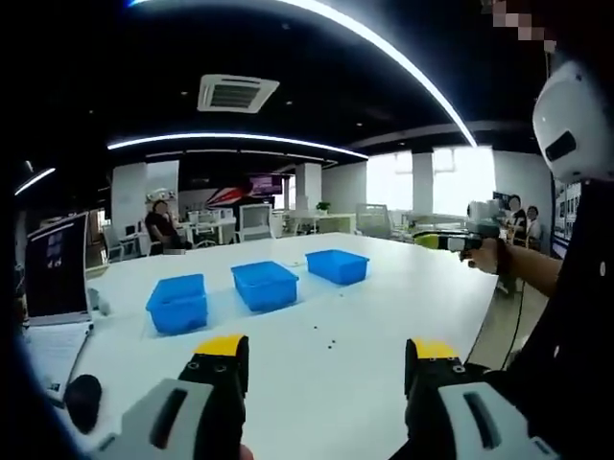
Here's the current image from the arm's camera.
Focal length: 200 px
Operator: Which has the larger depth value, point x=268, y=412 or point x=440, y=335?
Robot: point x=440, y=335
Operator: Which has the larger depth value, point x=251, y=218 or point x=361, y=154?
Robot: point x=361, y=154
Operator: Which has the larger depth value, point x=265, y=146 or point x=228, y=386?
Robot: point x=265, y=146
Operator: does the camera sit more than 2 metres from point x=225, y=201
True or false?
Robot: true
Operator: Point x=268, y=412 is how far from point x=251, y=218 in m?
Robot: 2.62
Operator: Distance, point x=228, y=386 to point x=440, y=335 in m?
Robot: 0.33
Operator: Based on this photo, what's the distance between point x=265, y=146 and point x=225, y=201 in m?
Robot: 1.74
